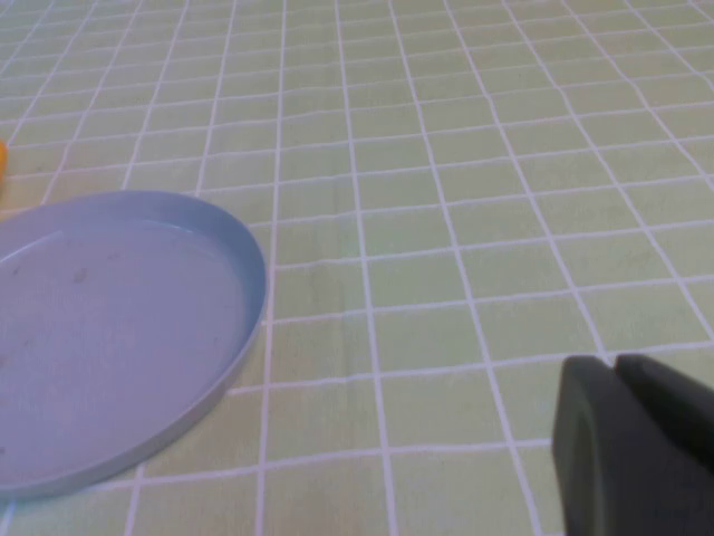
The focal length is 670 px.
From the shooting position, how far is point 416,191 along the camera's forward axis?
40.4 cm

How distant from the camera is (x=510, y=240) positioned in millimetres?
364

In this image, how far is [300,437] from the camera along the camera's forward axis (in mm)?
281

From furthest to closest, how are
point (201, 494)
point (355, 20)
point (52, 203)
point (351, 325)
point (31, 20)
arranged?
point (31, 20), point (355, 20), point (52, 203), point (351, 325), point (201, 494)

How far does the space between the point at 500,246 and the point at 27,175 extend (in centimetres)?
31.7

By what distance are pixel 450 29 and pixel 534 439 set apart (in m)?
0.413

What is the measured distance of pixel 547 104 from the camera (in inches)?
18.40

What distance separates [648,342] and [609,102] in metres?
0.222

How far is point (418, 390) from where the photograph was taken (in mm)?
294

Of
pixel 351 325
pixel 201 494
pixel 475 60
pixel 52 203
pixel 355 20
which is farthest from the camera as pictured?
pixel 355 20

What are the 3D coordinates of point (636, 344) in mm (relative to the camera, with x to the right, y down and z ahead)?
(125, 27, 302)

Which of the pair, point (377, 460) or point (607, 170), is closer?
point (377, 460)

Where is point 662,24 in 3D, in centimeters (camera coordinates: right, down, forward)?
(24.6, -20.7, 54.7)

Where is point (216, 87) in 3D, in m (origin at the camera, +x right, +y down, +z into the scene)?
(-0.108, -0.153, 0.533)

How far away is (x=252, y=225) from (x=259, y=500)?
0.588 feet

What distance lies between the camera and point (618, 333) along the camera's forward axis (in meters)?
0.308

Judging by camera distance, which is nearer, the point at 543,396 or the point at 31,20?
the point at 543,396

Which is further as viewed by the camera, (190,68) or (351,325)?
(190,68)

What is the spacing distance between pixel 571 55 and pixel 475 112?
0.111 m

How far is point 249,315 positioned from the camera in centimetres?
33.3

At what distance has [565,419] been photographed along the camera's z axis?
0.118m

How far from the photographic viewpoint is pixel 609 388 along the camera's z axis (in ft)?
0.332

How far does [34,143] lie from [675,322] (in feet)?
1.422
